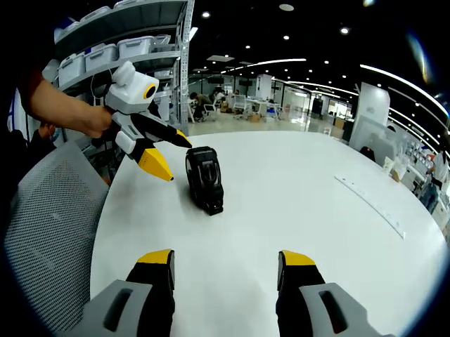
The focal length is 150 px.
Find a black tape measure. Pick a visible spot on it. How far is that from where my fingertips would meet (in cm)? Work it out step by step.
Where the fingertips would meet: at (231, 247), depth ≈ 12.5 cm
Black tape measure: at (202, 163), depth ≈ 22.2 cm
Forward = object depth - fingertip depth = 22.2 - 12.5 = 9.7 cm
Right of the fingertips ≈ -4.2 cm
Down from the fingertips ≈ -8.6 cm
Distance = sqrt(forward^2 + right^2 + down^2) = sqrt(9.7^2 + (-4.2)^2 + (-8.6)^2) = 13.6 cm
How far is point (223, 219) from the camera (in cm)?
22.8
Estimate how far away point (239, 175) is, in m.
0.34
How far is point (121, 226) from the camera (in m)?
0.20
